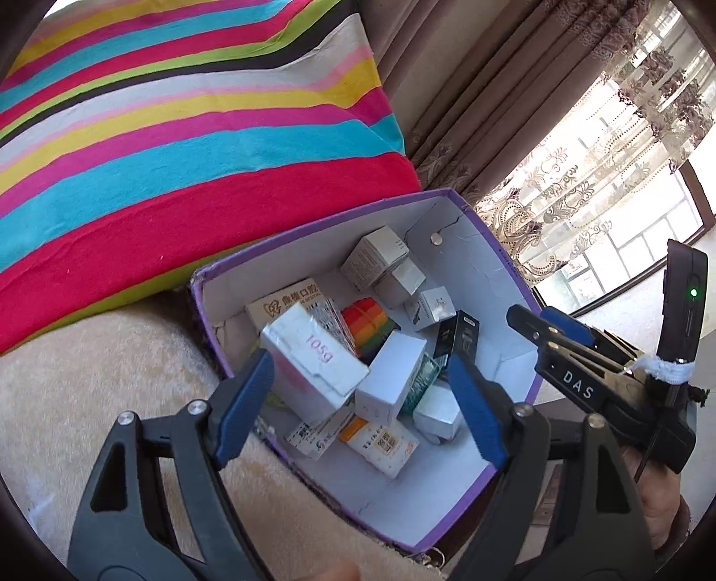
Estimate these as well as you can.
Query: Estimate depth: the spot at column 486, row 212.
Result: 99.2 centimetres.
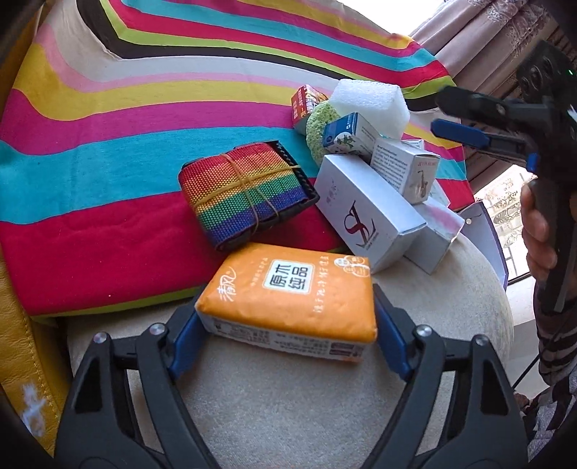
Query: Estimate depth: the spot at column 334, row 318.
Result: 7.7 centimetres.
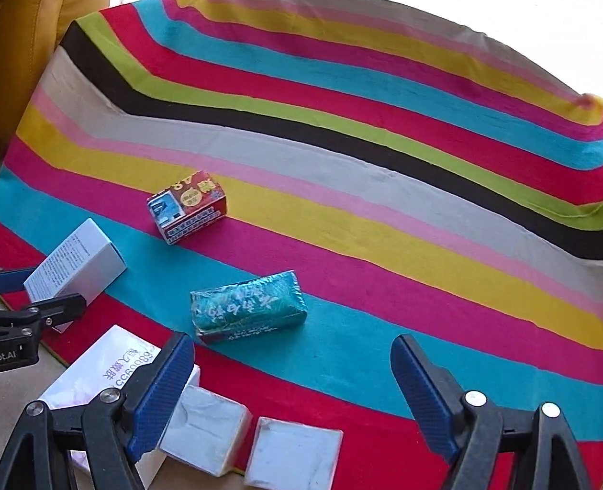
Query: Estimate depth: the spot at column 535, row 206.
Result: 29.7 centimetres.
